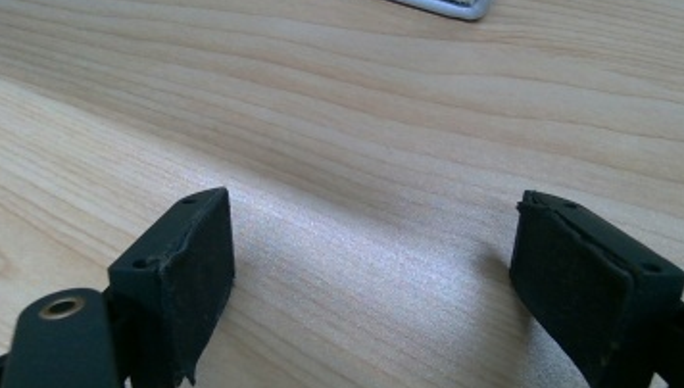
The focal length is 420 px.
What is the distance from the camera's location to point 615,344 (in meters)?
0.06

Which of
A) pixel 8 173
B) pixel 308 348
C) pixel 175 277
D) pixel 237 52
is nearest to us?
pixel 175 277

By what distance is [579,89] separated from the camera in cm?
13.6

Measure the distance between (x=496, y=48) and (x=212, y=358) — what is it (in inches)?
5.15

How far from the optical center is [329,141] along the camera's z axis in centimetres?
12.5

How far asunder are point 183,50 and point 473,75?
9.8 cm

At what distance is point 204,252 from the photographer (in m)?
0.08

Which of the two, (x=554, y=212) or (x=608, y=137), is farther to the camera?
(x=608, y=137)

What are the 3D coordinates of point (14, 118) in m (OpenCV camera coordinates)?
(-0.101, -0.023, 0.128)

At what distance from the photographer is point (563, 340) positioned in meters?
0.07

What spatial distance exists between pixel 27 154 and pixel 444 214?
12.1cm

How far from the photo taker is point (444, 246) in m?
0.11

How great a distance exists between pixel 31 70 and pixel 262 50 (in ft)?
0.25

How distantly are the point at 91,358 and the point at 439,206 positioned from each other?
87 millimetres

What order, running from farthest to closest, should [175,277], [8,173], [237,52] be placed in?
[237,52], [8,173], [175,277]

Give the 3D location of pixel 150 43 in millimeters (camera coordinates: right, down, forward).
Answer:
(-66, -52, 144)

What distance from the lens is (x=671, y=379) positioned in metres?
0.06

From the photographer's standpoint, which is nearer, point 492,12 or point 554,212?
point 554,212

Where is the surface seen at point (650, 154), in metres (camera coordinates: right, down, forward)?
(0.092, -0.012, 0.124)

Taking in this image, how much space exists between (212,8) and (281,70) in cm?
4.1

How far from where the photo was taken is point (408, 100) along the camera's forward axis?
0.13 m

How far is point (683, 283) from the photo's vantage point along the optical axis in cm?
6.0

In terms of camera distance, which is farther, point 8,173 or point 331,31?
point 331,31
